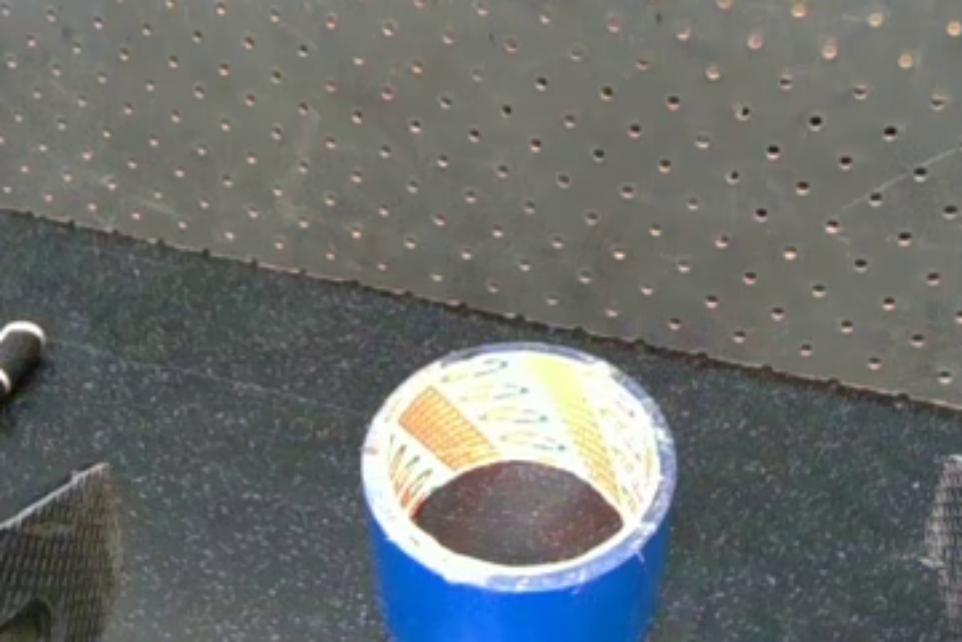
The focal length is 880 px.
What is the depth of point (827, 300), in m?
0.341
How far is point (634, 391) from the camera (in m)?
0.248
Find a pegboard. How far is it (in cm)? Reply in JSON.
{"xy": [861, 89], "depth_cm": 31.2}
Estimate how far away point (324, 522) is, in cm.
28.5
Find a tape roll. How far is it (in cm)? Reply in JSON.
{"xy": [506, 402], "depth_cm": 27.2}
